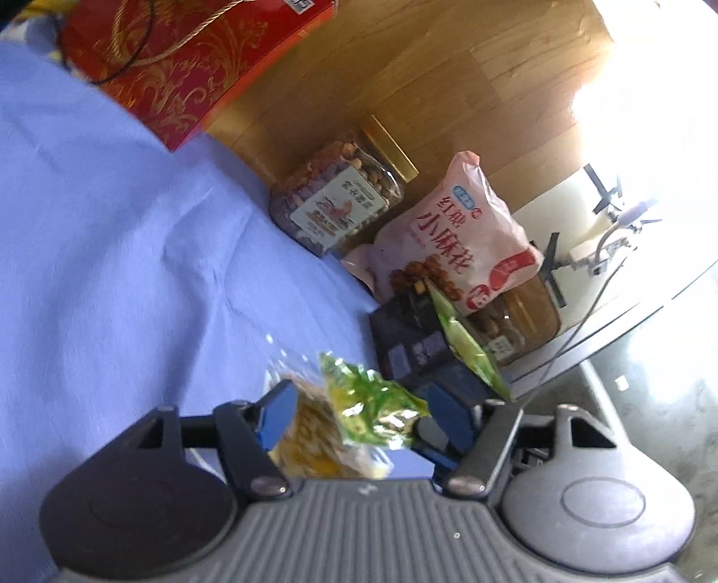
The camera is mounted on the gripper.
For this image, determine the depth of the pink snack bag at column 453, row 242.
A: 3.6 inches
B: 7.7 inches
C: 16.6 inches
C
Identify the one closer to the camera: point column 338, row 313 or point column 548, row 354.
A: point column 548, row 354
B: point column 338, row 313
B
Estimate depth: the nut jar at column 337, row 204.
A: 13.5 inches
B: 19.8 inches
A
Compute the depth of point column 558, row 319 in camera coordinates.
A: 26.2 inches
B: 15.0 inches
A
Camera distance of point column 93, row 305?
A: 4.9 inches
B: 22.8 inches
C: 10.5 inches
A
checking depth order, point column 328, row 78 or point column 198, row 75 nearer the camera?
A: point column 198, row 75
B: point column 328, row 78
A
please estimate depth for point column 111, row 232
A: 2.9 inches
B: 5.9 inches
B
